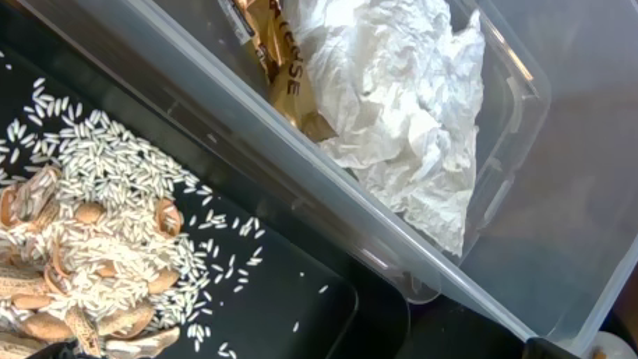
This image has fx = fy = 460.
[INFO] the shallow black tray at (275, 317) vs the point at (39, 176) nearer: point at (39, 176)
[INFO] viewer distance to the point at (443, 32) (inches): 10
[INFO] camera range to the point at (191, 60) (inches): 6
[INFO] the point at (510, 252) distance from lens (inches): 11
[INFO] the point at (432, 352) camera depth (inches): 12
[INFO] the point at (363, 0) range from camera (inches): 9
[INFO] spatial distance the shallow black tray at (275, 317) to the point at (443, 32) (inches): 7
